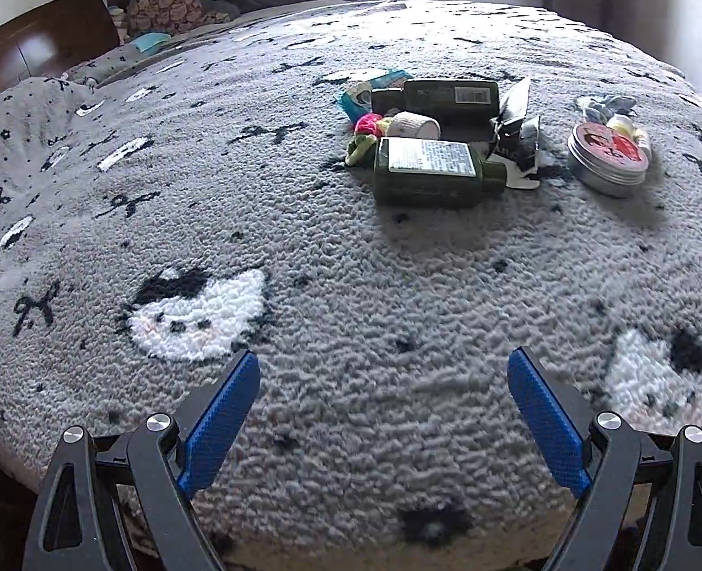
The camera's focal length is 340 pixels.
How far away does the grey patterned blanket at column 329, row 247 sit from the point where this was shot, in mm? 186 mm
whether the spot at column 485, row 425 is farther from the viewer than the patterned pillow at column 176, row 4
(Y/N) N
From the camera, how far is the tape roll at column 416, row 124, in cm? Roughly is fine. 20 cm
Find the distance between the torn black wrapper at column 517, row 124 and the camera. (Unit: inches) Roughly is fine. 8 in
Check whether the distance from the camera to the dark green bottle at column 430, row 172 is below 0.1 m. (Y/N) N
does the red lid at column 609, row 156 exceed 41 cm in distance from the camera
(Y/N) N
